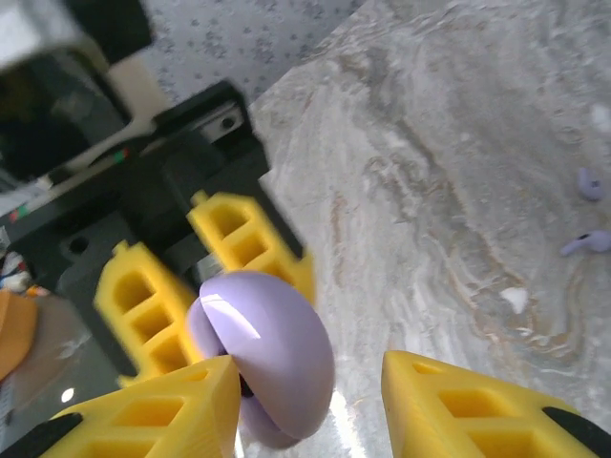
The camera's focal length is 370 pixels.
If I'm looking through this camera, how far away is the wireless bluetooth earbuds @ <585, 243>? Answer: 11.2 in
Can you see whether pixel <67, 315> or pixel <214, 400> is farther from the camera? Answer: pixel <67, 315>
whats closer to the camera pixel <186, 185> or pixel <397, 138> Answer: pixel <186, 185>
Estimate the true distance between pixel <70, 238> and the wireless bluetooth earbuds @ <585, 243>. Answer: 13.2 in
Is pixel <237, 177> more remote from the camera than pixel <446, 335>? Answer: no
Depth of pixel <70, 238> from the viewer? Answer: 4.6 in
